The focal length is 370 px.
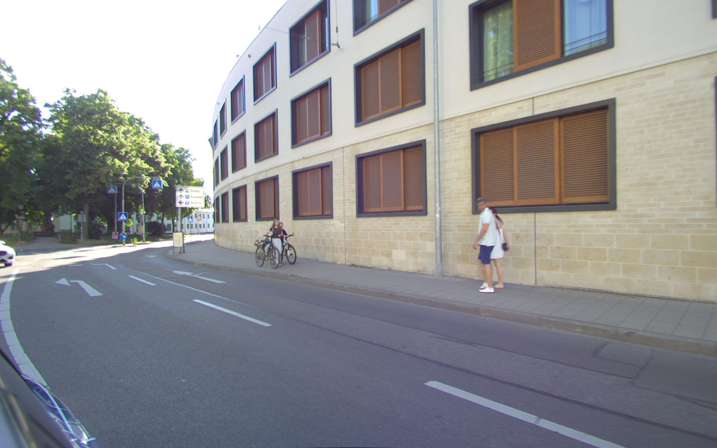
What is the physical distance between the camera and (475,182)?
9.18 metres

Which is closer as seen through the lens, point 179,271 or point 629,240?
point 629,240

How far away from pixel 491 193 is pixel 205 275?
31.9 feet

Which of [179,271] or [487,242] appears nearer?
[487,242]

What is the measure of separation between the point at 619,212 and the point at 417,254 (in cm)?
493

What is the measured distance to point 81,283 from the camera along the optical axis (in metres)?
11.1

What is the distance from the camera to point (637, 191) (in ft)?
22.3

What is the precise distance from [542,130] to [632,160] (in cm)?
188

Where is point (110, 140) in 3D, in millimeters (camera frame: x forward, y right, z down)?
(38857, -25314, -8278)

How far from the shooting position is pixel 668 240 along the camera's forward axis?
647 cm

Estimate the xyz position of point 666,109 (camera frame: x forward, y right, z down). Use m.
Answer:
(6.50, 5.48, -1.91)

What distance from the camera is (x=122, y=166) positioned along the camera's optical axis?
38.2 m

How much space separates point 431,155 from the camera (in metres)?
10.2

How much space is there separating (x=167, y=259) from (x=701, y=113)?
22.7m

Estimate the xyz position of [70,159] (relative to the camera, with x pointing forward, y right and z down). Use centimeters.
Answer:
(3814, -2888, -629)

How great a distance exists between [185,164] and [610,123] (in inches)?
2811

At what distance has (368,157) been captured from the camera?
1226 cm

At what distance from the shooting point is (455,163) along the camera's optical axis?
9607 millimetres

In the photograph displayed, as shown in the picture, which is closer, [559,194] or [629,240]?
[629,240]

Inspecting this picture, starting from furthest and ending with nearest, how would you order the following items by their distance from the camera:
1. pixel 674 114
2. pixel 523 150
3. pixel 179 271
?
pixel 179 271, pixel 523 150, pixel 674 114

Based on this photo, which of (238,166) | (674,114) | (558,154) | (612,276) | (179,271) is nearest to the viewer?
(674,114)

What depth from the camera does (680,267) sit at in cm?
636

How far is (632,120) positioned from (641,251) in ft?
7.68
